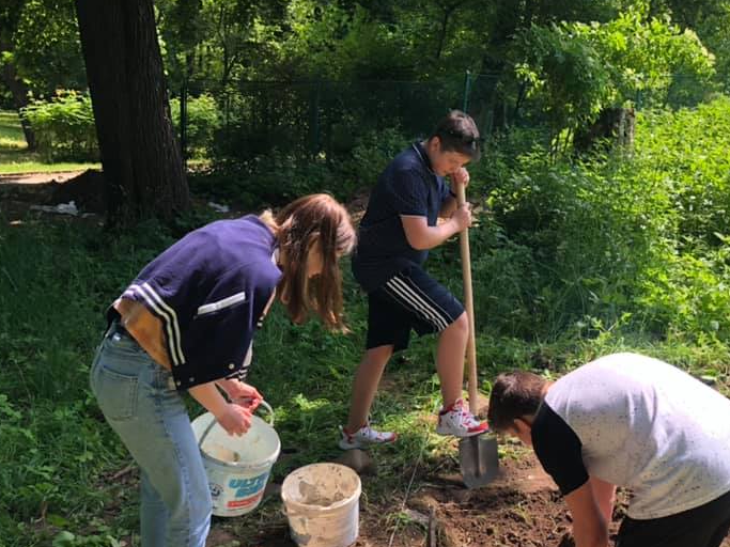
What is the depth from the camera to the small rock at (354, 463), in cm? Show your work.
Opposite edges: (340, 451), (375, 472)
Actual size across the line of sight ≈ 22.7 cm
Size in the image = sqrt((375 - 340)^2 + (472 - 451)^2) = 41 px
Focal length ≈ 750 px
Distance = focal length * actual size / size in the image = 750 * 22.7 / 41 = 415.2 cm
